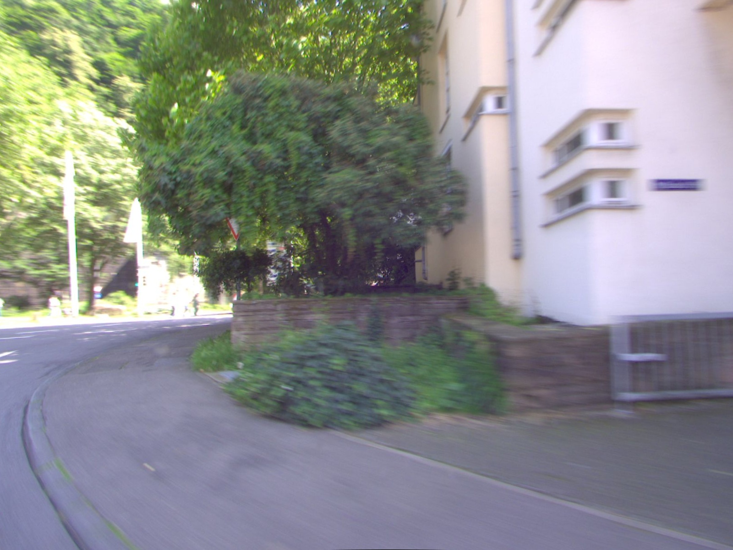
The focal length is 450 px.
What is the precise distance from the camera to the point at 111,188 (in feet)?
137

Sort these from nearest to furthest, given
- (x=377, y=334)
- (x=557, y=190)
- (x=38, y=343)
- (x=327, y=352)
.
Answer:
(x=327, y=352), (x=557, y=190), (x=377, y=334), (x=38, y=343)

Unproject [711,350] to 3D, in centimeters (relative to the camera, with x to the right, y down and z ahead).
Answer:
(366, 77, 458)

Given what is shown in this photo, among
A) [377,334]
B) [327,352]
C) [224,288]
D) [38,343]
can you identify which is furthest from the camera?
[38,343]

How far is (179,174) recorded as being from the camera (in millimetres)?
7527

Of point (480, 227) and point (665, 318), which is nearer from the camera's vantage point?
point (665, 318)

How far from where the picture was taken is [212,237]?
7.78 m

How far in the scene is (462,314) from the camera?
761 centimetres

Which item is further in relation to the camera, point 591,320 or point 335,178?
point 335,178

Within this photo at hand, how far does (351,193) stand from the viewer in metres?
7.13

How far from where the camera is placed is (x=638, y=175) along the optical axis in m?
5.75

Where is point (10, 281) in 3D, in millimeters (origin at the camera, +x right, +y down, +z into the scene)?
(-50165, 852, 65996)

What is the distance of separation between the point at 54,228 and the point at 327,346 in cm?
4506

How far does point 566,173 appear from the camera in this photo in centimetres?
633

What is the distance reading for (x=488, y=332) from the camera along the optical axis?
524 centimetres

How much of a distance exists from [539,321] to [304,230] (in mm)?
5038

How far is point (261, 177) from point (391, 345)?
356cm

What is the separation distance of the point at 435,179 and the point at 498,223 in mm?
1598

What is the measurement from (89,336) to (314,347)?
472 inches

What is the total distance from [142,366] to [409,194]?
5.43 metres

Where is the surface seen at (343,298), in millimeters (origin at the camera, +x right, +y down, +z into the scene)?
(-454, 443, 9044)

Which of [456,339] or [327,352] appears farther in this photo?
[456,339]

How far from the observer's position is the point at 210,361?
7.17m
